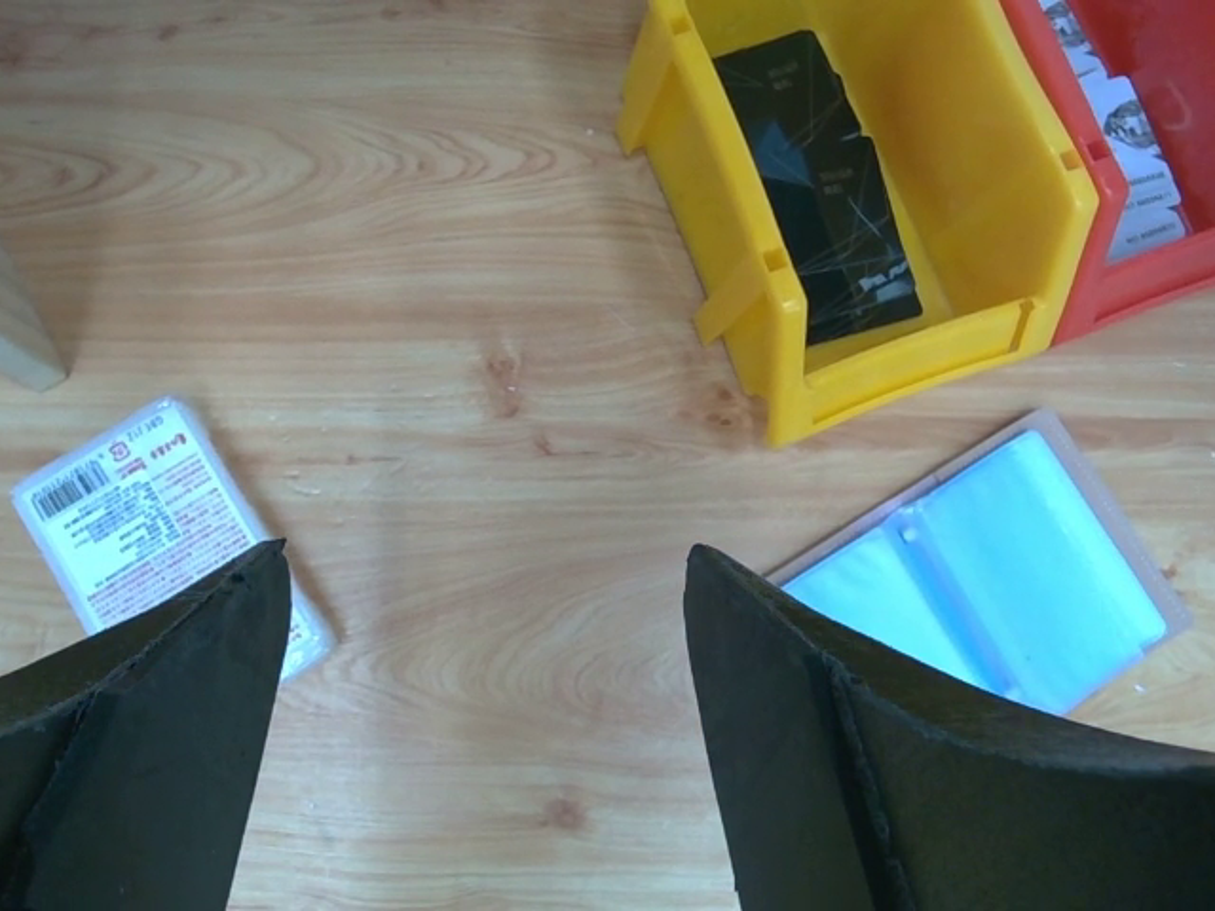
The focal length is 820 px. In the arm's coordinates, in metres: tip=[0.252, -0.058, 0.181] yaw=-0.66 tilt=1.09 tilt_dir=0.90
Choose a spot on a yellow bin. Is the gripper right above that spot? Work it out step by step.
Yellow bin: pixel (995, 200)
Going straight down, the gripper lands at: (468, 597)
Gap right in the picture ≈ 0.192 m
Gap up in the picture ≈ 0.146 m
Picture right, in the arm's axes = (cos(yaw), sin(yaw)) = (cos(-0.66), sin(-0.66)) = (0.790, -0.613)
Picture up, in the arm's axes = (-sin(yaw), cos(yaw)) = (0.613, 0.790)
Move = gap right × picture right + gap up × picture up = 0.192 × (0.790, -0.613) + 0.146 × (0.613, 0.790) = (0.241, -0.002) m
New position = tip + move = (0.252, -0.058) + (0.241, -0.002) = (0.493, -0.060) m
Distance to move = √(0.241² + (-0.002)²) = 0.241 m
Lined up (within 0.02 m)? 0.241 ≥ 0.02, so no
